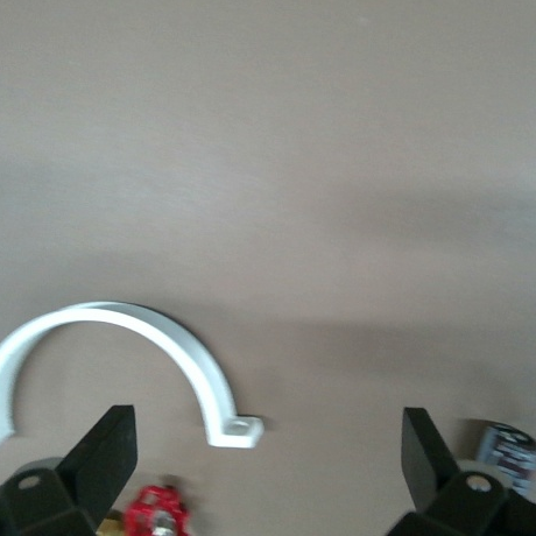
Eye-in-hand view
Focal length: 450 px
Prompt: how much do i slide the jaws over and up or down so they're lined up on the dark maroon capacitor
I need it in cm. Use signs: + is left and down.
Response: [-13.2, +5.5]

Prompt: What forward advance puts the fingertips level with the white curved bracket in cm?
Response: 10.9

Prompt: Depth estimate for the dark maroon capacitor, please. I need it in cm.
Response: 26.1

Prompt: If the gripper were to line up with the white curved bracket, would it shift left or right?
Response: left

